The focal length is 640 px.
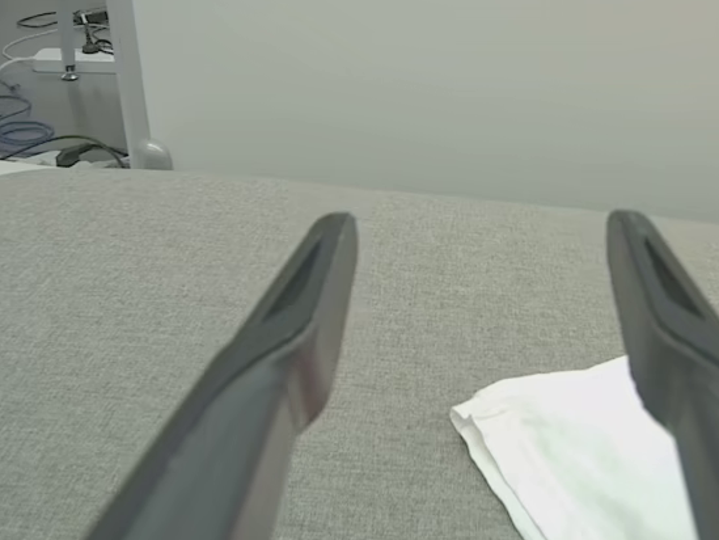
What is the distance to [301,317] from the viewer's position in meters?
0.084

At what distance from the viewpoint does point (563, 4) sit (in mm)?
569

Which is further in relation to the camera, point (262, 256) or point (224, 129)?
point (224, 129)

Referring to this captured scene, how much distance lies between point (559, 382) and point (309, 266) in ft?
0.743

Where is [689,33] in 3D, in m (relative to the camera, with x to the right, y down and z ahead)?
(0.317, -0.227, 0.555)

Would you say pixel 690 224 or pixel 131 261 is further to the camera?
pixel 690 224

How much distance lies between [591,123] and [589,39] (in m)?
0.091

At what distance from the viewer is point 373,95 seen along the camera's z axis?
0.672 m

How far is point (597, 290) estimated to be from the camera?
361 millimetres

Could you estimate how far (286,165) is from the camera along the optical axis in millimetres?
747

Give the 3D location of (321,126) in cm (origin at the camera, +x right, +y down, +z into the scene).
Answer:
(-4.2, -16.1, 71.0)

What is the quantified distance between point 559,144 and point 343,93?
240 mm

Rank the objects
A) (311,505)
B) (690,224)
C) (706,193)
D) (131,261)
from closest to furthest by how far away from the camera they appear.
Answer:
(311,505) → (131,261) → (690,224) → (706,193)

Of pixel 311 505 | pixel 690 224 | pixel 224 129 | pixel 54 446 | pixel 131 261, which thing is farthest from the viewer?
pixel 224 129

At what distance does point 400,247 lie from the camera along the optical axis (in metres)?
0.398

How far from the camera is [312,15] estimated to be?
63.5 centimetres

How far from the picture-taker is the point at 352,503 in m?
0.256

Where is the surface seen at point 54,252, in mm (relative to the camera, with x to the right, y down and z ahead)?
(-174, -12, 395)

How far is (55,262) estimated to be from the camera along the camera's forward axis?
386mm

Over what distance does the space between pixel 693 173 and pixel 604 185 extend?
0.096m

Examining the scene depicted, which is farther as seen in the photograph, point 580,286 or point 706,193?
point 706,193

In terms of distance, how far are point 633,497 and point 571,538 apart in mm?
31
